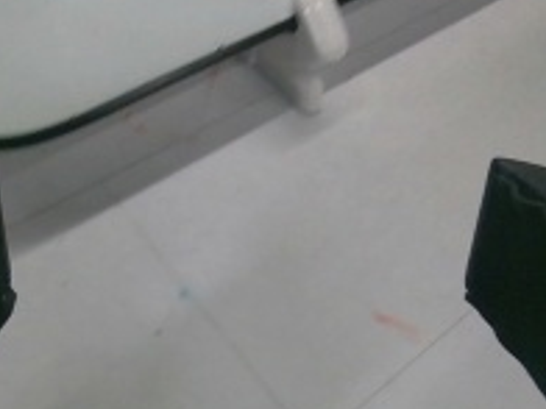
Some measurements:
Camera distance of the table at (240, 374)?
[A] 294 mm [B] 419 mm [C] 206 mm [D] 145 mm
D
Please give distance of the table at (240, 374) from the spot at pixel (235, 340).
9 mm
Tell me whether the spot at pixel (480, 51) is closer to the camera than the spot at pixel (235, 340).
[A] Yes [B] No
B
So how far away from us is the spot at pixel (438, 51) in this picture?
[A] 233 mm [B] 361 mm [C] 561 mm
A
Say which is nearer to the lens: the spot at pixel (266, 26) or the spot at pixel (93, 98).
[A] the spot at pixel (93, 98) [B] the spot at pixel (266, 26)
A
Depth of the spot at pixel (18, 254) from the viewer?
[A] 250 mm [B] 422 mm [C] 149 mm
C
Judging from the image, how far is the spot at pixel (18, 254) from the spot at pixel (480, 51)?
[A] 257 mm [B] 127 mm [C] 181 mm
C
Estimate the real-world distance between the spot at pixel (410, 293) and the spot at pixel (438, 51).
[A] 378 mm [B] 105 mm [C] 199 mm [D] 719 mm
B
